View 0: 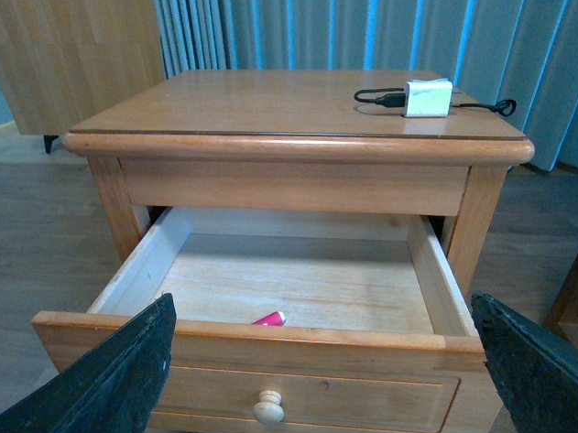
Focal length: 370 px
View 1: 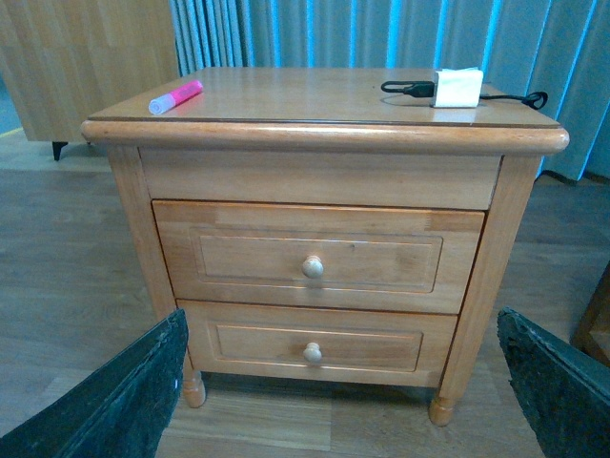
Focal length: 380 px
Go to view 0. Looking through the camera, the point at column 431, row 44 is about 128.6 centimetres away.
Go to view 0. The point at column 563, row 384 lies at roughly 6.9 centimetres from the camera.
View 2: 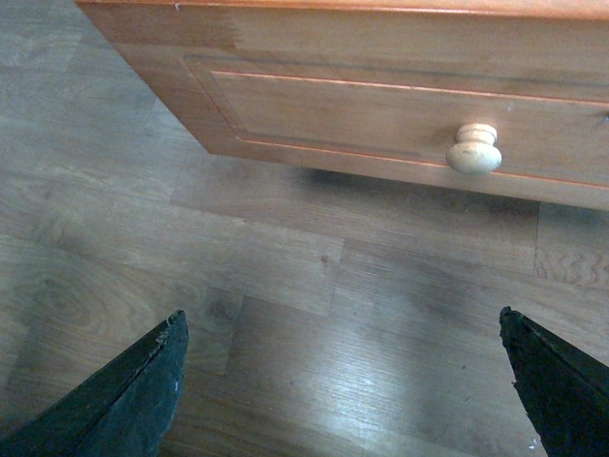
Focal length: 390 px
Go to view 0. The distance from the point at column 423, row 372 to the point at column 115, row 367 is 24.9 centimetres.
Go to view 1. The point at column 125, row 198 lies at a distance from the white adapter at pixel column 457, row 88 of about 38.8 centimetres.
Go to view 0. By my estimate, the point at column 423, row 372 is 26.5 centimetres from the camera.
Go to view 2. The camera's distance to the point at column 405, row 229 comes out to 52.0 centimetres.
